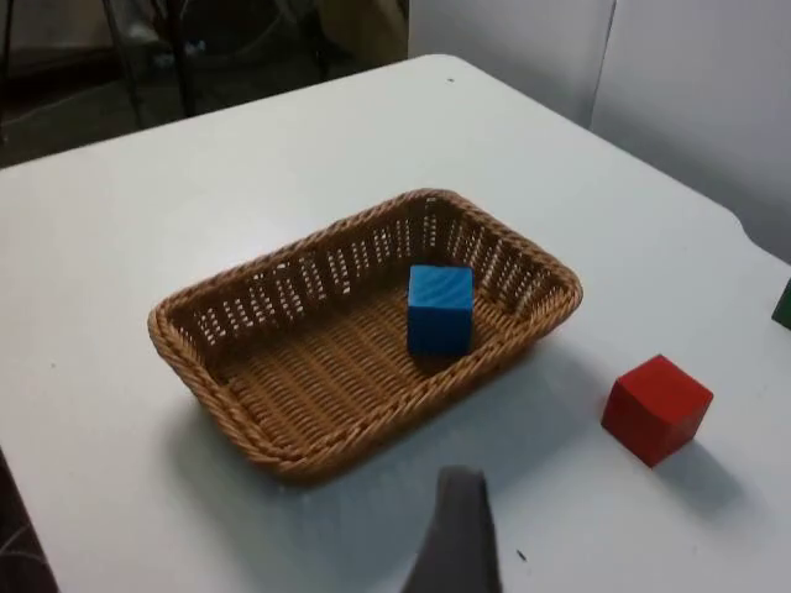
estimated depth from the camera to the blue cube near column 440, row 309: 571 millimetres
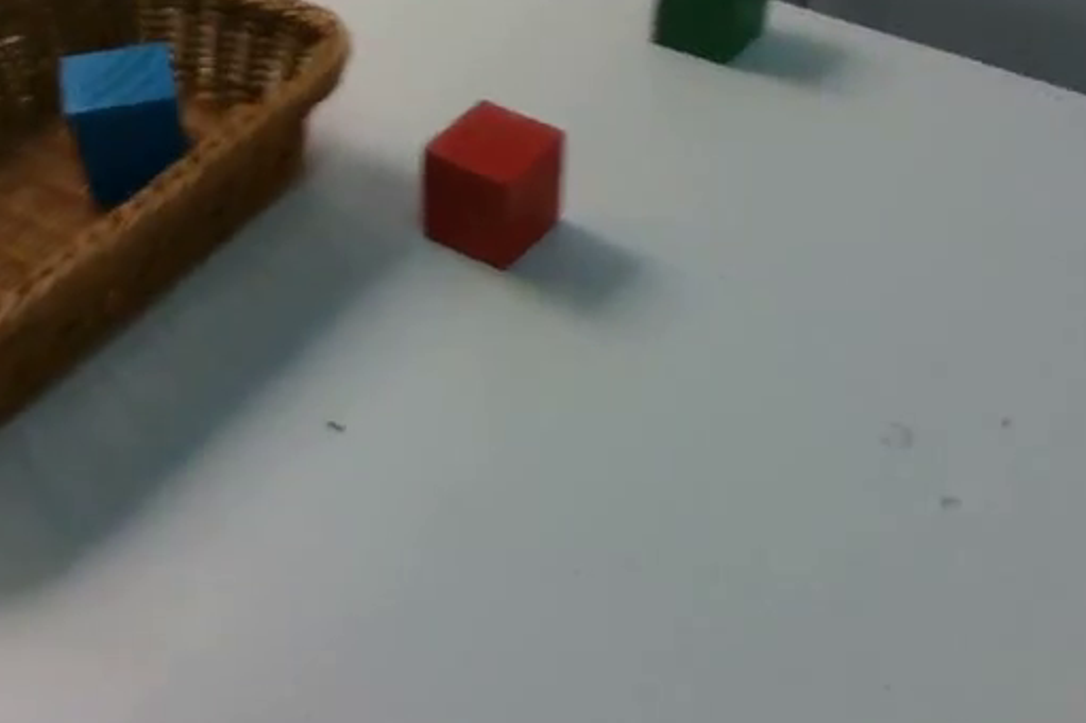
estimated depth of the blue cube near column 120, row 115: 597 millimetres
